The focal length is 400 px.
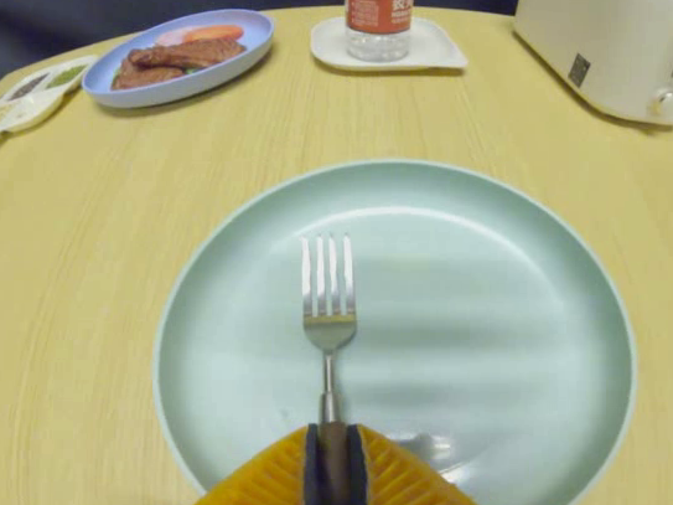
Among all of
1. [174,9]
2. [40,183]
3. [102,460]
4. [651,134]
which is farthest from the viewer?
[174,9]

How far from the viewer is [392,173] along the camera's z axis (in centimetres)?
19.7

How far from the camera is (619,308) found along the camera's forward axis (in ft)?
0.473

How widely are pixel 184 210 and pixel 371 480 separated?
192mm

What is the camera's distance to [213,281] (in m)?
0.170

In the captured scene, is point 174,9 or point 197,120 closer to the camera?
point 197,120

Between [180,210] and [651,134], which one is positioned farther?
[651,134]

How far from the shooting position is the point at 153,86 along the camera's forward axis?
0.875 feet

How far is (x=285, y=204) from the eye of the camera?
0.623ft

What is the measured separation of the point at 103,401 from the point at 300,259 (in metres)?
0.126

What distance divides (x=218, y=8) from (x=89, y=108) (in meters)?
0.359

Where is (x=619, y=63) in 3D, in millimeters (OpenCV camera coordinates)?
(224, -174, 221)

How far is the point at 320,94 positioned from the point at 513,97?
166 mm

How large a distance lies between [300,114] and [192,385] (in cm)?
22.6

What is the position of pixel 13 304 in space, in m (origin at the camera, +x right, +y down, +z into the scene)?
(-0.201, 0.036, 0.184)

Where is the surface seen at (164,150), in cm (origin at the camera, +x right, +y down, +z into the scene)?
(-12.4, -8.4, 26.1)

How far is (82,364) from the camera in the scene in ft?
0.539

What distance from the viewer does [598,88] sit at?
10.03 inches

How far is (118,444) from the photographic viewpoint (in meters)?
0.140

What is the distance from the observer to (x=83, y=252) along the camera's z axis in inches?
8.15

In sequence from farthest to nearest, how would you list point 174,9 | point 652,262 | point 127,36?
point 174,9 > point 127,36 > point 652,262

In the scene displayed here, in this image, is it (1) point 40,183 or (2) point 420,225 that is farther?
(1) point 40,183

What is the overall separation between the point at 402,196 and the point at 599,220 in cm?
13.1
